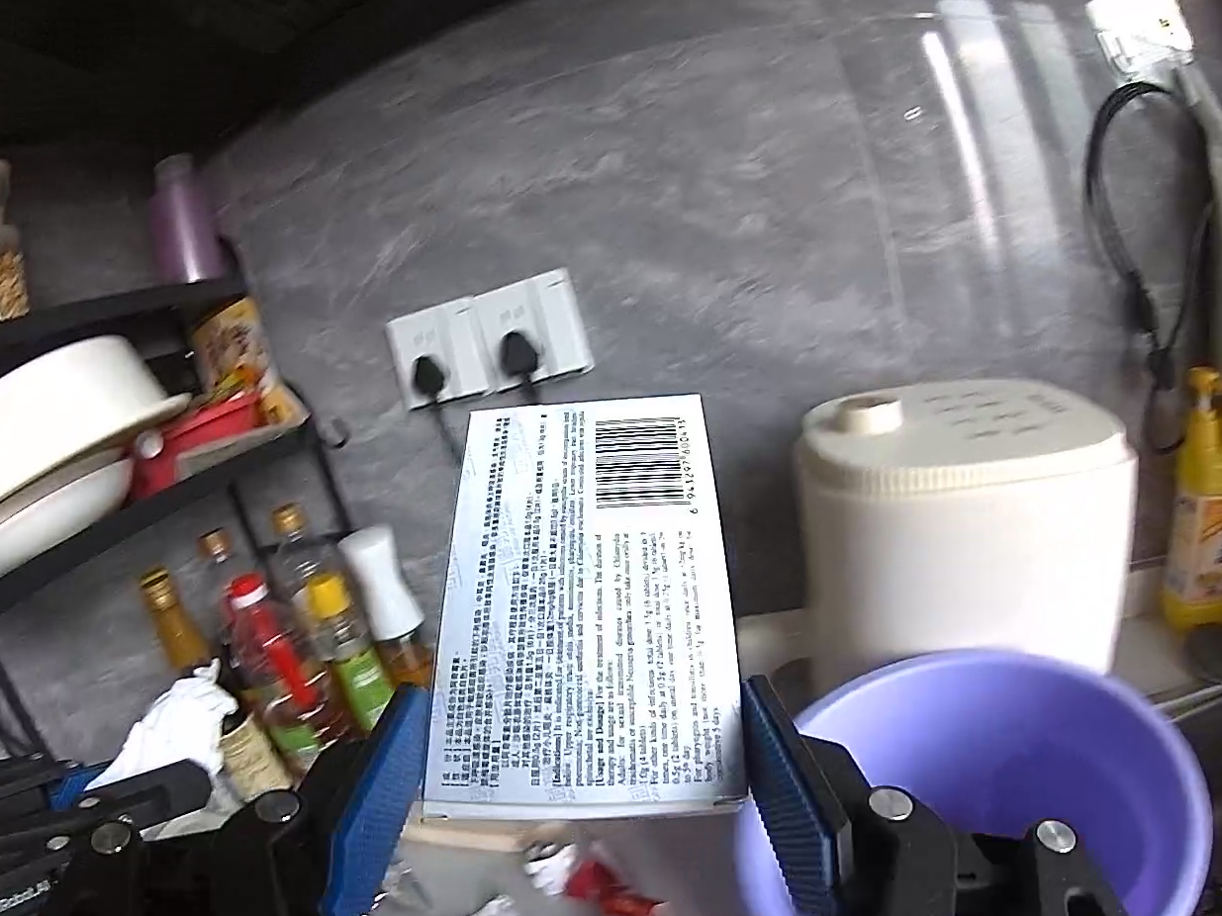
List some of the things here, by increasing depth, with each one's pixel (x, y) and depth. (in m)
white plastic container: [995, 513]; 0.229 m
purple bottle: [187, 247]; 0.454 m
glass sauce bottle: [342, 637]; 0.545 m

